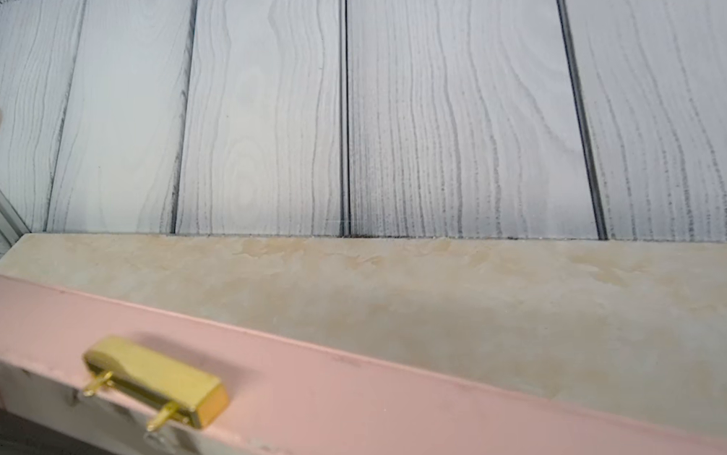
Is it the spot at pixel (66,139) or the spot at pixel (719,124) that's farther from the camera?
spot at pixel (66,139)
The spot at pixel (283,207) is how far from the camera in cm? Digits only.
47
Which of these two is further from the camera: the spot at pixel (99,382), the spot at pixel (196,108)?
spot at pixel (196,108)
